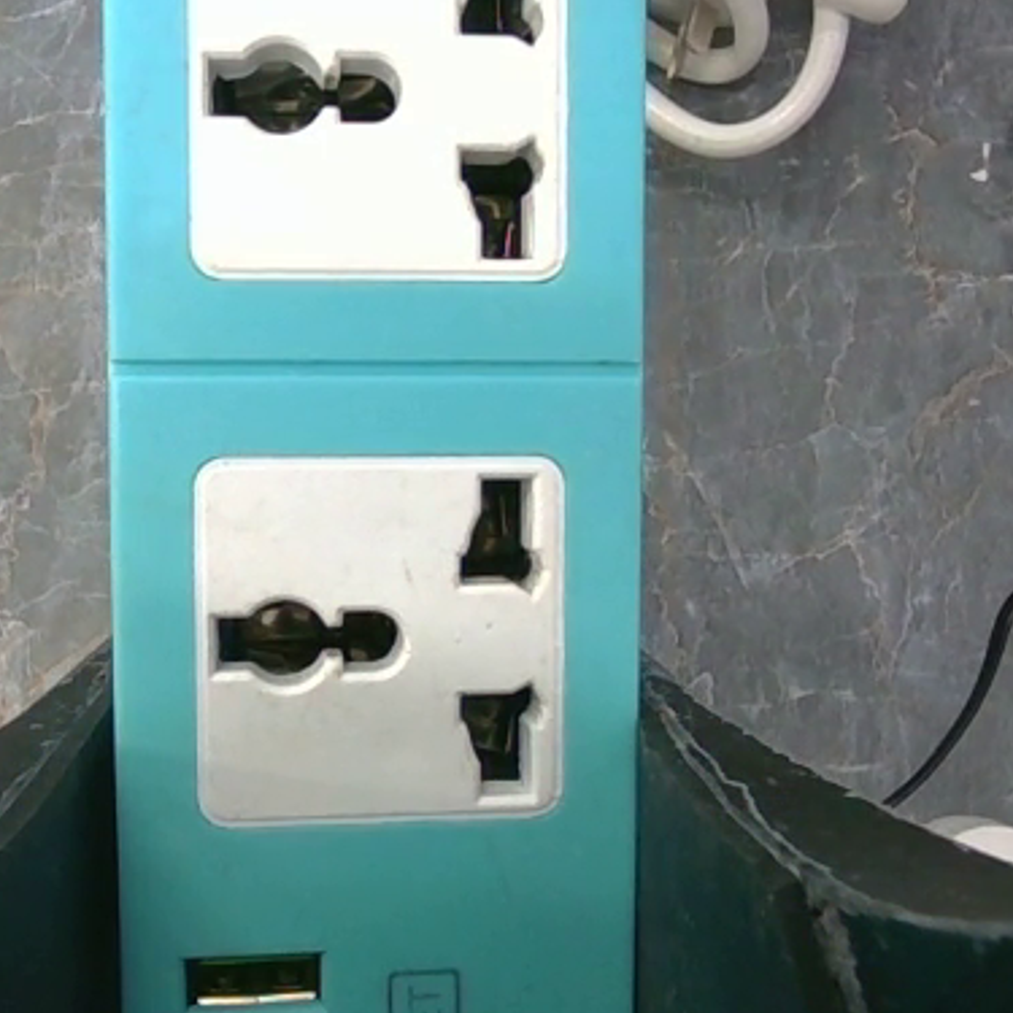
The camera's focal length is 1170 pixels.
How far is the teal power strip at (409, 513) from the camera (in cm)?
10.7
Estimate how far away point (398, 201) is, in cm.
10.4
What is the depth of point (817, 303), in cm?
25.4
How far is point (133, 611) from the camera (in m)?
0.104
